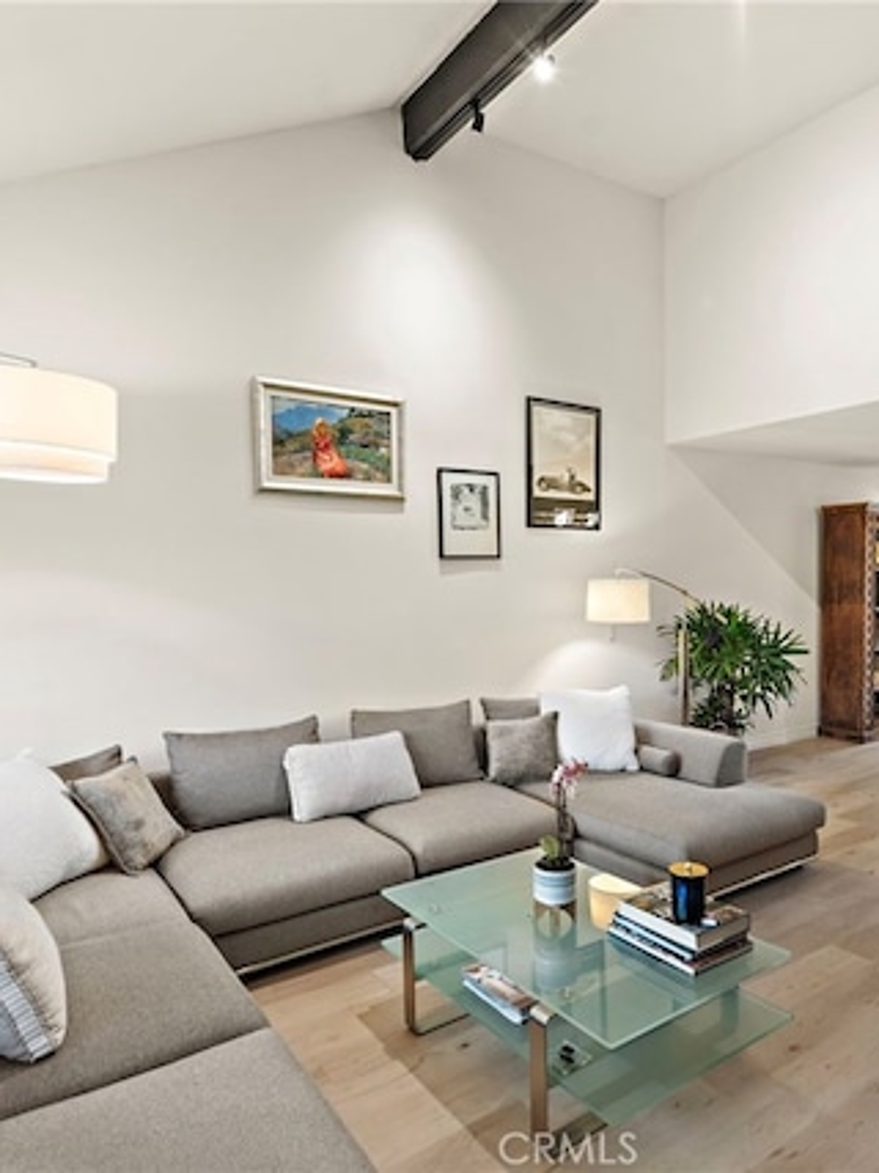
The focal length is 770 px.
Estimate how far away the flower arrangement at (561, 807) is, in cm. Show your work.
Edge pixels: (569, 760), (555, 869)
Real span ≈ 38.8 cm
Span in pixels = sqrt((569 - 555)^2 + (869 - 760)^2) = 110 px
Distance = focal length * real span / span in pixels = 770 * 38.8 / 110 = 271.6 cm
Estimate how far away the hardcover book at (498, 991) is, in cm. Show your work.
Edge pixels: (466, 968), (527, 1019)
Real span ≈ 23.3 cm
Span in pixels = sqrt((527 - 466)^2 + (1019 - 968)^2) = 80 px
Distance = focal length * real span / span in pixels = 770 * 23.3 / 80 = 224.3 cm
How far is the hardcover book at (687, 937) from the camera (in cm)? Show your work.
Edge pixels: (616, 908), (744, 937)
Real span ≈ 37.4 cm
Span in pixels = sqrt((744 - 616)^2 + (937 - 908)^2) = 131 px
Distance = focal length * real span / span in pixels = 770 * 37.4 / 131 = 219.8 cm
